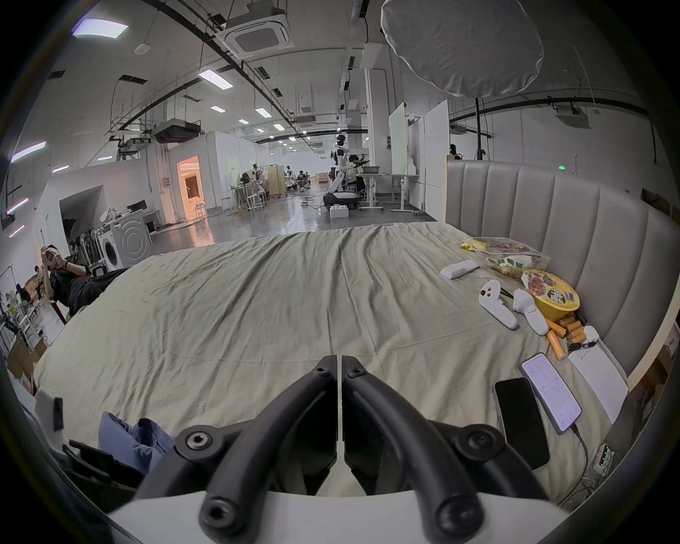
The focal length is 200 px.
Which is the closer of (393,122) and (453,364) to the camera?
(453,364)

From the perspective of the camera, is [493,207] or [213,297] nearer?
[213,297]

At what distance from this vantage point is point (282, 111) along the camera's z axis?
223.05 inches

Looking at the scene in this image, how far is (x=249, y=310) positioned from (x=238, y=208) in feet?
21.022

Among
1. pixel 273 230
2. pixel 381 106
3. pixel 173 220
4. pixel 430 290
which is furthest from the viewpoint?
pixel 173 220

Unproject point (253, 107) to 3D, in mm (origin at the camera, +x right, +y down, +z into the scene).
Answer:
(-3076, -5800, 5087)

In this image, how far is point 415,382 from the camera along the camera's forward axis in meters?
0.262

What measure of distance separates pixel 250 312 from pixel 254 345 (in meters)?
0.111

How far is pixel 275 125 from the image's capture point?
5835mm

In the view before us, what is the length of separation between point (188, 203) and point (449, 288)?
26.699 feet

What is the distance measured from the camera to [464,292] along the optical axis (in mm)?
449

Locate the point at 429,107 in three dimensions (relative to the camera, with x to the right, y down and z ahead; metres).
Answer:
(3.022, -5.577, 4.832)

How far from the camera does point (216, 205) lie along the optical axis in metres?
5.831

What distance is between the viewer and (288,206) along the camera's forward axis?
513.3 cm

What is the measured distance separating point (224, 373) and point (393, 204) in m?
4.610

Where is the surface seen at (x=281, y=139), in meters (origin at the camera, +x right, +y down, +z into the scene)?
(-2.134, -4.789, 6.034)

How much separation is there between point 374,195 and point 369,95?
3.404 metres

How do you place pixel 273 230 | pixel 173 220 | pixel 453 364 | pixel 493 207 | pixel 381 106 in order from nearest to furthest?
pixel 453 364 → pixel 493 207 → pixel 273 230 → pixel 381 106 → pixel 173 220

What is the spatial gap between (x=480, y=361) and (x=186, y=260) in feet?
3.738

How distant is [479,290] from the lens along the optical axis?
1.470 ft

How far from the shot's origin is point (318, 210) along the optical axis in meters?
4.299

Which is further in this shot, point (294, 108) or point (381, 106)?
point (294, 108)

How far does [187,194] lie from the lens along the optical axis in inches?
221.36
